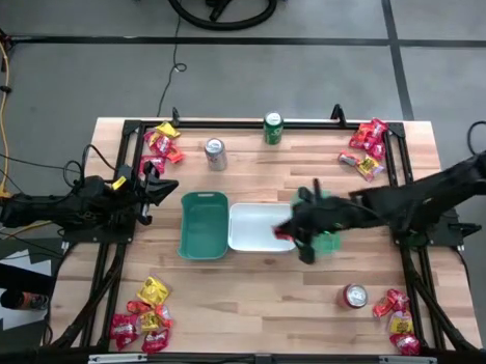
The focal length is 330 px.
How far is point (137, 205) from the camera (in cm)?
77.7
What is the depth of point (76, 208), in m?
0.848
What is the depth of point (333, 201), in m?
0.662
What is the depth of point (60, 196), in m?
0.868
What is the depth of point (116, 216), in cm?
93.1
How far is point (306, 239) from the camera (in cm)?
76.5
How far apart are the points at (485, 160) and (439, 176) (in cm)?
11.6
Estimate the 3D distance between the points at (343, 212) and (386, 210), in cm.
10.3
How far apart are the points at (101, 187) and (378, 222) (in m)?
0.631
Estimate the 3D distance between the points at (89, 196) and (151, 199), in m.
0.136
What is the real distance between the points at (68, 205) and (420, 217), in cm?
92.7
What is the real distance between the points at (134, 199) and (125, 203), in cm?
2.9
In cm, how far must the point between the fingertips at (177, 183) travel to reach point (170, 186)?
1.7
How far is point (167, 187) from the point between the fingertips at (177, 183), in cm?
2.5
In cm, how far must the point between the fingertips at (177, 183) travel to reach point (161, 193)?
4.8
